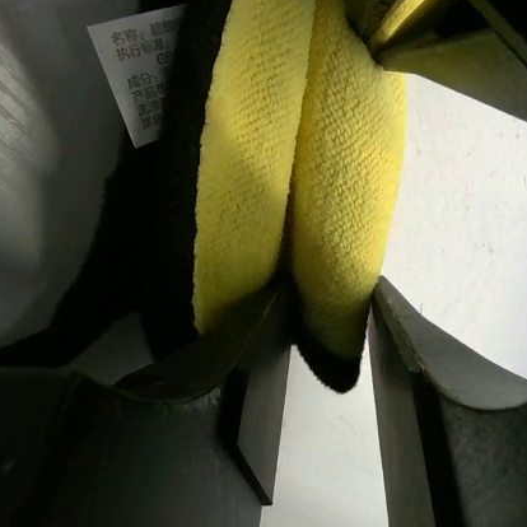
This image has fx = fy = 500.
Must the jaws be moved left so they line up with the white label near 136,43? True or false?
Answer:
true
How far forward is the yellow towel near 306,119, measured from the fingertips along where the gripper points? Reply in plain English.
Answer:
The remaining forward travel before the fingers are even with the yellow towel near 306,119 is 17 mm.
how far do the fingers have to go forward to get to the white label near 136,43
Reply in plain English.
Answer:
Projected onto the approach axis, the distance from the fingertips to the white label near 136,43 comes to 11 mm.
